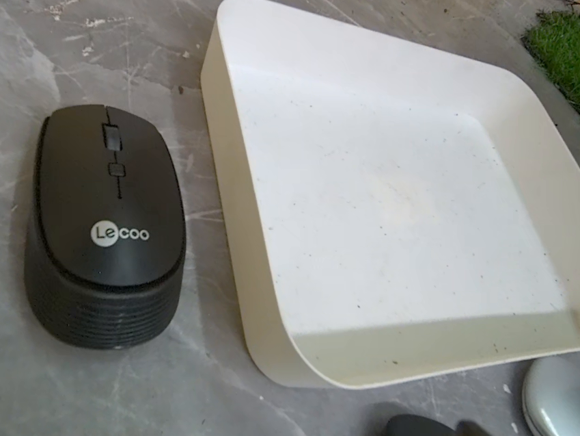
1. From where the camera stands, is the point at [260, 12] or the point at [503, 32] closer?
point at [260, 12]
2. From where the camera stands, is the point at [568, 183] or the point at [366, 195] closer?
point at [366, 195]
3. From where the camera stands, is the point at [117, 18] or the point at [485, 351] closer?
point at [117, 18]
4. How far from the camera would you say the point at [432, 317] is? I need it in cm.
27.0
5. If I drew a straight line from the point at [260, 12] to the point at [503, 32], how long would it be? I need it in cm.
38.5
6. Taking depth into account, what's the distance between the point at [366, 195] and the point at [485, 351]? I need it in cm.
10.2
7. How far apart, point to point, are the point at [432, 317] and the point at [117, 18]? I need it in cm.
23.3
